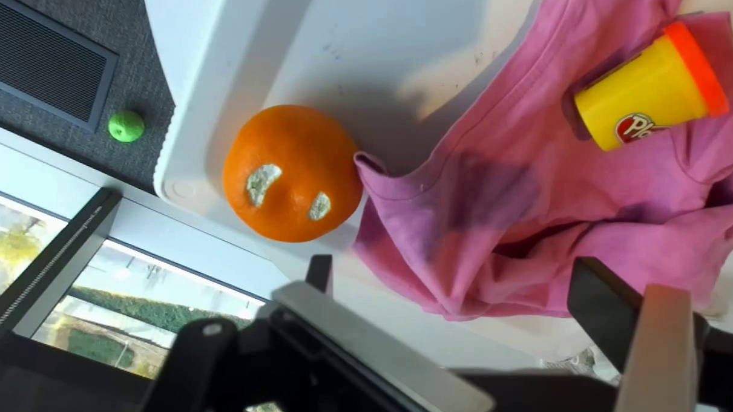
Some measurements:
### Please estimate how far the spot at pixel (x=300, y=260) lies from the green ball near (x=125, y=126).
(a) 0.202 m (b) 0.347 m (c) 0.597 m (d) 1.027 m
d

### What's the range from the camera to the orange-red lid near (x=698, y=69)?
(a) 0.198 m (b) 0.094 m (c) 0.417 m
a

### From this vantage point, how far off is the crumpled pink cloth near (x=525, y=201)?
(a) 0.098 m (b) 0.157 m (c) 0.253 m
c

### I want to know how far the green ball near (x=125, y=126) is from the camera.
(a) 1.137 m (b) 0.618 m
a

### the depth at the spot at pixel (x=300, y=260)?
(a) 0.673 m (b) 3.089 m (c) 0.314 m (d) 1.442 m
c

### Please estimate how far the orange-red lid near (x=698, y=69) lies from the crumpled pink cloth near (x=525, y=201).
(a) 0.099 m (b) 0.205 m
a

